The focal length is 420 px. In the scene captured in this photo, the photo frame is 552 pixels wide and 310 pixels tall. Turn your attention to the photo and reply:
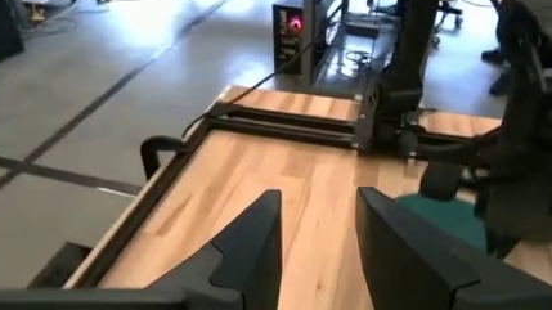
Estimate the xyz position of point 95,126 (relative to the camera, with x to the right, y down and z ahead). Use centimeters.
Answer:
(-107.2, -17.0, 246.9)

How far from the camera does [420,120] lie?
919 millimetres

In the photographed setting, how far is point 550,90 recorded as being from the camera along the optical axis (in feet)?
1.148

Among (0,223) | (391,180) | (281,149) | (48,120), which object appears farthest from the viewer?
(48,120)

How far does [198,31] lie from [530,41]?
11.708 feet

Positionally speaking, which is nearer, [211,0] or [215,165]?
[215,165]

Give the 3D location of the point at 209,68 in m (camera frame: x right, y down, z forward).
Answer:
(-0.497, -0.639, 3.060)

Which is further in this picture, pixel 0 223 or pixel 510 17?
pixel 0 223

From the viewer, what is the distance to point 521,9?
37.0 cm

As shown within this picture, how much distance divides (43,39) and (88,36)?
1.267 feet

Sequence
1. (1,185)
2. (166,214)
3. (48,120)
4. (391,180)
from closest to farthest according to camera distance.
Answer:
(166,214), (391,180), (1,185), (48,120)

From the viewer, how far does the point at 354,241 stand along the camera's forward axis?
2.148 ft

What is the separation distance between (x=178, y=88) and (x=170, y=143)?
2125 millimetres

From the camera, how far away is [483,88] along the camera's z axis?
2.769 metres

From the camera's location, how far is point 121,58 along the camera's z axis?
3238mm

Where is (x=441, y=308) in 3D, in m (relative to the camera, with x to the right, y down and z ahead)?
(0.024, 0.022, 0.062)

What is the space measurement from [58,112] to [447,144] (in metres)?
2.499

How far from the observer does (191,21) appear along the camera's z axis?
387.1 cm

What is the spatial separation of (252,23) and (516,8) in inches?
141.03

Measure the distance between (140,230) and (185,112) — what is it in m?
1.967

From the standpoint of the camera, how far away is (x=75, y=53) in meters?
3.359

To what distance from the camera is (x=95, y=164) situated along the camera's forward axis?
2180 mm
